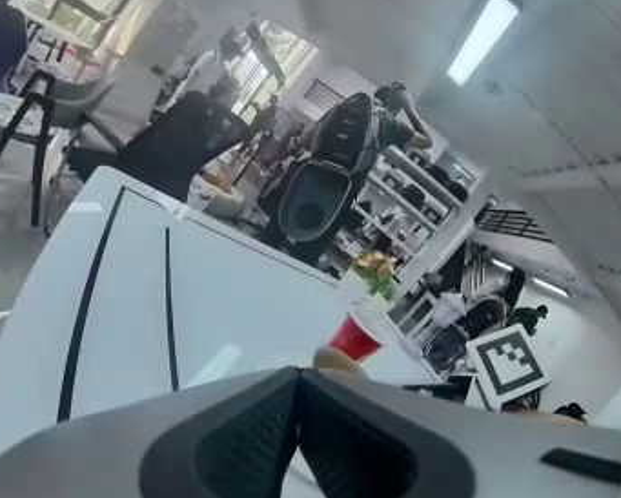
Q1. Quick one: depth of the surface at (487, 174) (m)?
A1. 3.519m

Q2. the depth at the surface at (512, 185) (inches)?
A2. 136.6in

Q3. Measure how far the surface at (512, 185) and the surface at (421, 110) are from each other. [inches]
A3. 68.2in

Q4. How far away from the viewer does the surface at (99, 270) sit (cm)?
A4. 21.7cm

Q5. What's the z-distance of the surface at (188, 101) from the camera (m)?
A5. 0.809m

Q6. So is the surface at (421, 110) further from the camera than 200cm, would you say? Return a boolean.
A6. true

